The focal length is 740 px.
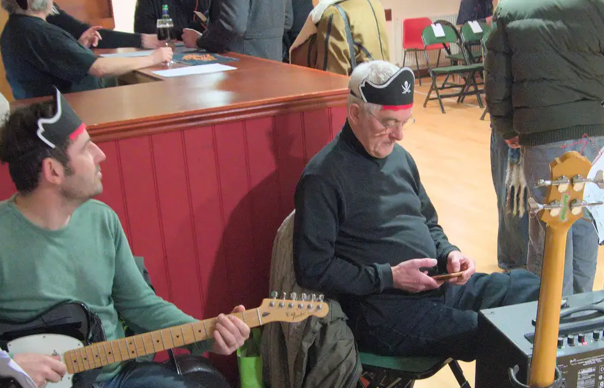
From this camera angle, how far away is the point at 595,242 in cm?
283

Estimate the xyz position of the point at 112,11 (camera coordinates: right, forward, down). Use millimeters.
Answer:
(-1914, 7777, -1853)

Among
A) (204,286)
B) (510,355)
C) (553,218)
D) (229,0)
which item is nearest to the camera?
(553,218)

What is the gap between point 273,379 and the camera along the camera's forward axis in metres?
2.32

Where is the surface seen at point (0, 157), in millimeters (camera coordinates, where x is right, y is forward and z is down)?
(-709, 1829, -86)

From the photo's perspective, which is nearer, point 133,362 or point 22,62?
point 133,362

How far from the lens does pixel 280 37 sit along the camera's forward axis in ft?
12.4

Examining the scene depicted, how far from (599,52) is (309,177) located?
4.36 feet

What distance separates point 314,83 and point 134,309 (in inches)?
41.3

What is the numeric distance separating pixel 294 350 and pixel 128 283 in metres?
0.54

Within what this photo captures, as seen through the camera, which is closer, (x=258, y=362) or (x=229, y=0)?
(x=258, y=362)

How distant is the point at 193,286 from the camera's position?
2468 millimetres

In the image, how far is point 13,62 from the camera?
2.76 m

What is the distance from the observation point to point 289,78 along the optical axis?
9.05ft

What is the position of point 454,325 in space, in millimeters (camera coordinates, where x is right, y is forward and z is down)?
(440, 2089, 382)

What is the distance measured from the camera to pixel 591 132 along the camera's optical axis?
276 centimetres

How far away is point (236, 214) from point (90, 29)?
4.62 feet

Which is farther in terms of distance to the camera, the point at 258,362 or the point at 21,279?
the point at 258,362

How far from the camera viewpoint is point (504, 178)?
3407 mm

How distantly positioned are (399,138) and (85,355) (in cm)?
106

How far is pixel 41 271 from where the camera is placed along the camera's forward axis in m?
1.84

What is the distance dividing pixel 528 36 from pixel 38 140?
5.88 feet

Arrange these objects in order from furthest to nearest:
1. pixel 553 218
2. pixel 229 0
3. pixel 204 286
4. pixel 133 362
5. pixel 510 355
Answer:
pixel 229 0 → pixel 204 286 → pixel 133 362 → pixel 510 355 → pixel 553 218
